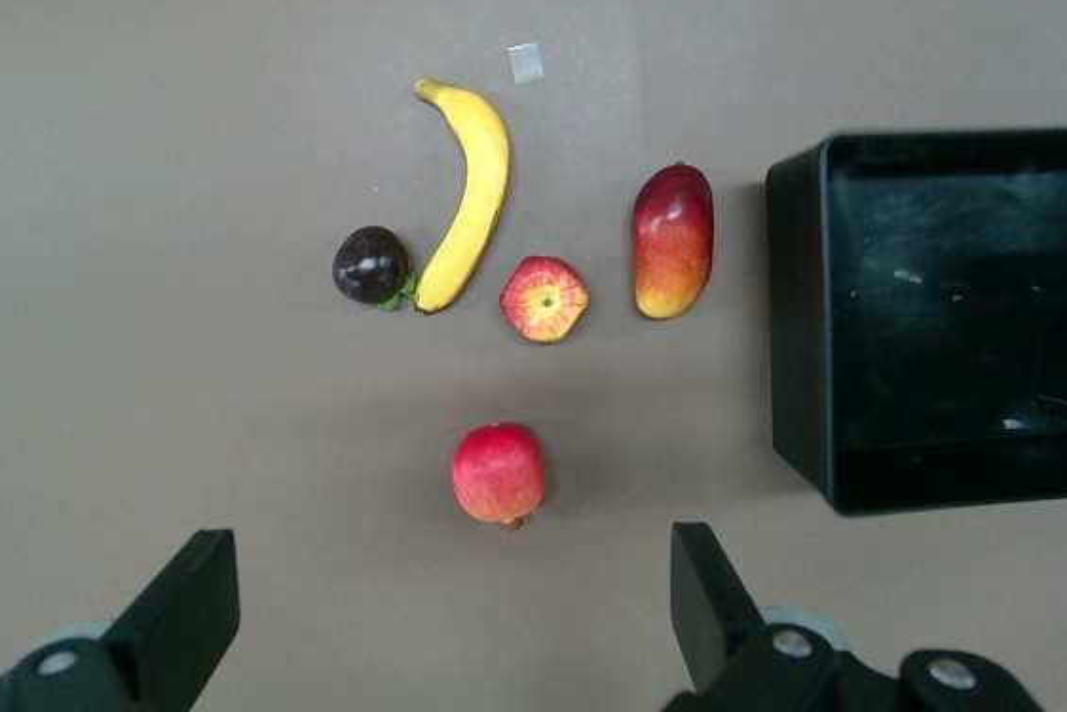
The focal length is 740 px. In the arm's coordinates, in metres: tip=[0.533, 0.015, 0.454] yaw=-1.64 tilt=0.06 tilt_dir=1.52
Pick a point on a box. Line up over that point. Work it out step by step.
Box: pixel (800, 314)
Spot straight below the gripper: (523, 298)
Offset right in the picture: about 0.198 m
Offset up in the picture: about -0.010 m
Picture right, in the arm's axes = (cos(yaw), sin(yaw)) = (cos(-1.64), sin(-1.64)) = (-0.069, -0.998)
Picture up, in the arm's axes = (-sin(yaw), cos(yaw)) = (0.998, -0.069)
Move = offset right * picture right + offset up * picture up = 0.198 * (-0.069, -0.998) + (-0.010) * (0.998, -0.069) = (-0.024, -0.197) m
New position = tip + move = (0.533, 0.015) + (-0.024, -0.197) = (0.509, -0.182) m
Length of the move = sqrt((-0.024)^2 + (-0.197)^2) = 0.198 m
Lined up before moving (within 0.02 m)? 0.198 >= 0.02, so no
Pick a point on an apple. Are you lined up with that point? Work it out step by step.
Apple: pixel (543, 300)
Spot straight below the gripper: (523, 298)
Offset right in the picture: about 0.016 m
Offset up in the picture: about -0.002 m
Picture right, in the arm's axes = (cos(yaw), sin(yaw)) = (cos(-1.64), sin(-1.64)) = (-0.069, -0.998)
Picture up, in the arm's axes = (-sin(yaw), cos(yaw)) = (0.998, -0.069)
Move = offset right * picture right + offset up * picture up = 0.016 * (-0.069, -0.998) + (-0.002) * (0.998, -0.069) = (-0.003, -0.016) m
New position = tip + move = (0.533, 0.015) + (-0.003, -0.016) = (0.530, -0.001) m
Length of the move = sqrt((-0.003)^2 + (-0.016)^2) = 0.016 m
Lined up (within 0.02 m)? 0.016 < 0.02, so yes
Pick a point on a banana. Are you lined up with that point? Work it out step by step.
Banana: pixel (471, 192)
Spot straight below the gripper: (523, 298)
Offset right in the picture: about -0.040 m
Offset up in the picture: about 0.081 m
Picture right, in the arm's axes = (cos(yaw), sin(yaw)) = (cos(-1.64), sin(-1.64)) = (-0.069, -0.998)
Picture up, in the arm's axes = (-sin(yaw), cos(yaw)) = (0.998, -0.069)
Move = offset right * picture right + offset up * picture up = -0.040 * (-0.069, -0.998) + 0.081 * (0.998, -0.069) = (0.084, 0.034) m
New position = tip + move = (0.533, 0.015) + (0.084, 0.034) = (0.617, 0.049) m
Length of the move = sqrt(0.084^2 + 0.034^2) = 0.091 m
Lined up (within 0.02 m)? 0.091 >= 0.02, so no
